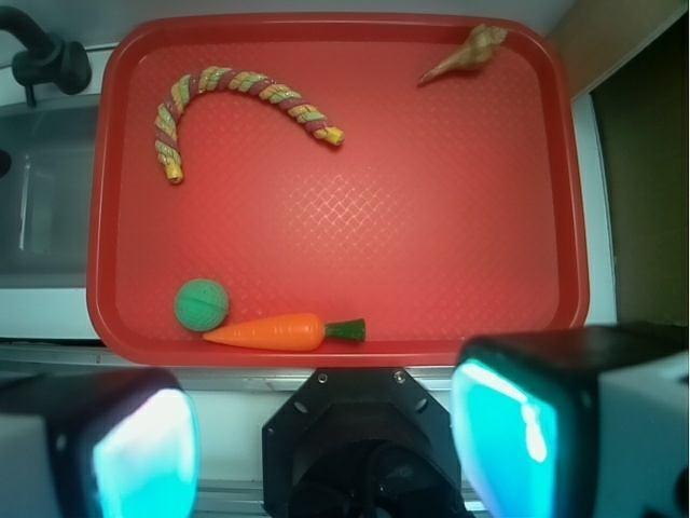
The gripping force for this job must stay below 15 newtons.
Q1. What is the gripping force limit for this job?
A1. 15 newtons

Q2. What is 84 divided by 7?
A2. 12

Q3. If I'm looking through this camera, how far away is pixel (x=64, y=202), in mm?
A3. 310

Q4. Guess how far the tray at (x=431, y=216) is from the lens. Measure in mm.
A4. 302

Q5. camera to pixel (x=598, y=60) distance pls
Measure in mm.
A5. 277

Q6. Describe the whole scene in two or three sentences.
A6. A red tray sits beside a grey sink and holds a curved, twisted rope-like item, a pointed seashell, a green ball and an orange carrot. The middle of the tray is empty. Dark gripper parts with bright bluish surfaces show at the bottom of the photo.

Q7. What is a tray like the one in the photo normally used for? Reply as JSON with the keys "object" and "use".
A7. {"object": "tray", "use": "carrying food, drinks or other items"}

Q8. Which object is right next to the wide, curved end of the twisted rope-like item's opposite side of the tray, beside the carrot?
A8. A green ball

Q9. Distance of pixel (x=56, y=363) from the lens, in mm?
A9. 292

